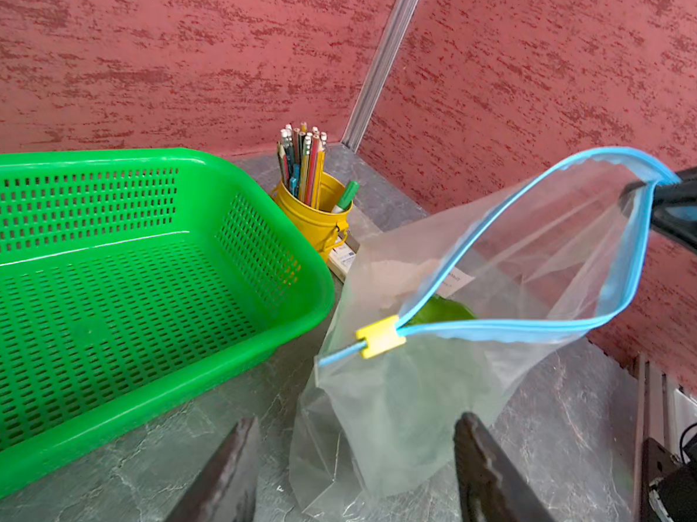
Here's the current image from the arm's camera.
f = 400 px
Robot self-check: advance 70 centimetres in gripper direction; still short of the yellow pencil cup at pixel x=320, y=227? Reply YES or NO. NO
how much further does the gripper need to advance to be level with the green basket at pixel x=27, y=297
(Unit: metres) 0.222 metres
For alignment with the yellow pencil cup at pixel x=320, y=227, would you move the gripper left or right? left
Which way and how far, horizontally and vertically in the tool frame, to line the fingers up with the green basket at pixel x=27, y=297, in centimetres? left by 29.7 centimetres; down by 13.8 centimetres
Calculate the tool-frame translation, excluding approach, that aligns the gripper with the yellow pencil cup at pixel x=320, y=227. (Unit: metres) left by 0.043 metres; down by 0.137 metres
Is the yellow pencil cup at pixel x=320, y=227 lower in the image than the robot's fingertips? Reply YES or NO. NO
